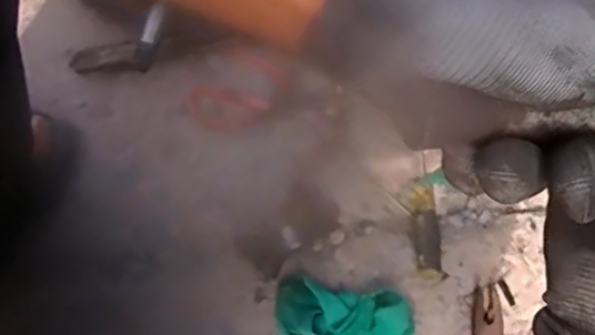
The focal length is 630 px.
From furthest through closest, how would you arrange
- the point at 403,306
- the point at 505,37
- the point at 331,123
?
the point at 331,123, the point at 403,306, the point at 505,37

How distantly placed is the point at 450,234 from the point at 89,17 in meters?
0.504

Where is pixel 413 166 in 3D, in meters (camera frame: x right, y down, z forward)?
(0.132, -0.001, 0.710)

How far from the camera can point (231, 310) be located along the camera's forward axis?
682mm

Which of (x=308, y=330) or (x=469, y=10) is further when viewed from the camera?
(x=308, y=330)

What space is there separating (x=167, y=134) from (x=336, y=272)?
25.6cm

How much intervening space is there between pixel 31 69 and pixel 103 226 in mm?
207

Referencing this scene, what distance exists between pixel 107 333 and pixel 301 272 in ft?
0.696

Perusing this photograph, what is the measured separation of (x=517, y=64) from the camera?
168 millimetres

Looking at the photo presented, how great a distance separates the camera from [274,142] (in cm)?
73.7

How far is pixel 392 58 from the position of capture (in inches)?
7.23

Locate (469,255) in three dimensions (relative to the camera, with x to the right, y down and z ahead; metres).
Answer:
(0.193, 0.100, 0.703)

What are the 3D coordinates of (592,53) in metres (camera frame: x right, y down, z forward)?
(0.078, -0.030, 0.162)

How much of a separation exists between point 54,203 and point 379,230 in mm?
363

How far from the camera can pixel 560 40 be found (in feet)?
0.532

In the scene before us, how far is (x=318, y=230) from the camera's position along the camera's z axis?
0.691 metres

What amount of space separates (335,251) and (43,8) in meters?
0.464

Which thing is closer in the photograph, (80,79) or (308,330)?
(308,330)

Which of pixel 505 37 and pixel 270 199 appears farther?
pixel 270 199

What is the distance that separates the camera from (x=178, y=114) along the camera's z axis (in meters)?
0.756

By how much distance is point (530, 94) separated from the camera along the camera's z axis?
17.4 centimetres

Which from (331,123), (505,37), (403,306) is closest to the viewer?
(505,37)

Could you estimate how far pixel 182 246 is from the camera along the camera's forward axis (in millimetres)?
711
